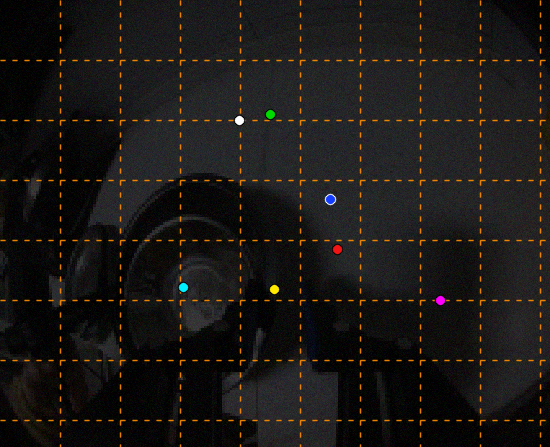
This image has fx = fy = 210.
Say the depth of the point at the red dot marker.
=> 16.0 centimeters
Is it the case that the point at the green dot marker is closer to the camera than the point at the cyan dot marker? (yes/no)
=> no
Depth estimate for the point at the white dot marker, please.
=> 26.2 centimeters
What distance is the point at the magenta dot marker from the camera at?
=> 11.8 centimeters
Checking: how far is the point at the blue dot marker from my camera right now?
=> 17.7 centimeters
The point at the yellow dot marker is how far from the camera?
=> 11.2 centimeters
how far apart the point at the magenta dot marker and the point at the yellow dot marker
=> 12.6 centimeters
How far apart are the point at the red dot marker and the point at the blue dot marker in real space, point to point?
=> 4.5 centimeters
